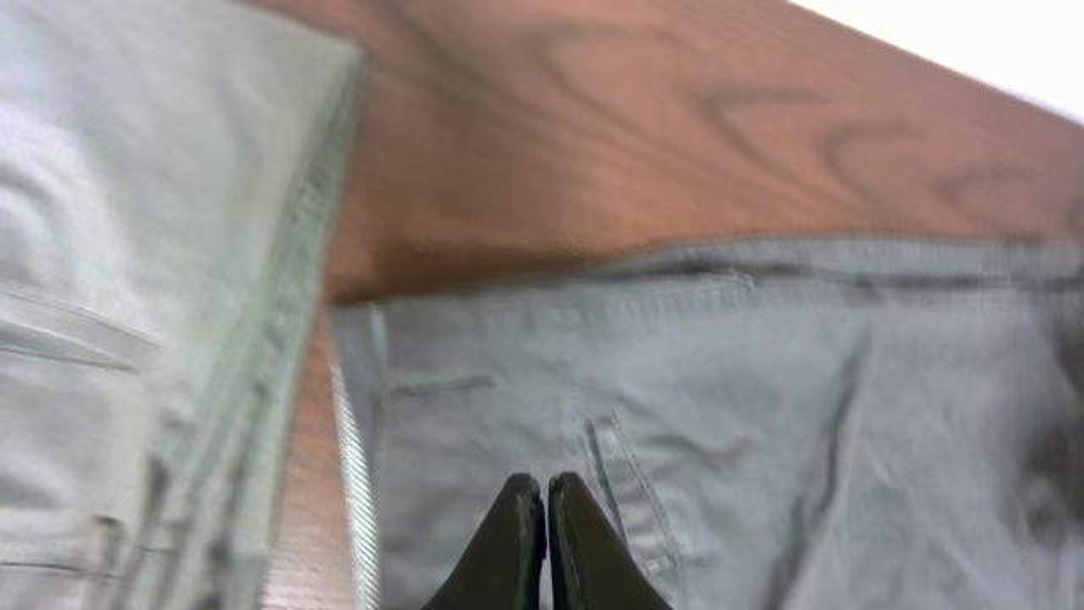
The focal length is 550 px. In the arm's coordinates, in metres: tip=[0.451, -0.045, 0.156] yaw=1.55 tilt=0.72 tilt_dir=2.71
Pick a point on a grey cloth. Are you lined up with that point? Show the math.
Grey cloth: at (803, 397)
Spot straight below the gripper: (423, 446)
Error right in the picture: about 0.216 m
Error up in the picture: about 0.025 m
Picture right, in the arm's axes = (cos(yaw), sin(yaw)) = (cos(1.55), sin(1.55)) = (0.021, 1.000)
Picture up, in the arm's axes = (-sin(yaw), cos(yaw)) = (-1.000, 0.021)
Move = error right * picture right + error up * picture up = 0.216 * (0.021, 1.000) + 0.025 * (-1.000, 0.021) = (-0.020, 0.217) m
New position = tip + move = (0.451, -0.045) + (-0.020, 0.217) = (0.431, 0.172) m
Distance to move = sqrt((-0.020)^2 + 0.217^2) = 0.218 m
Lined up (within 0.02 m)? 0.218 >= 0.02, so no
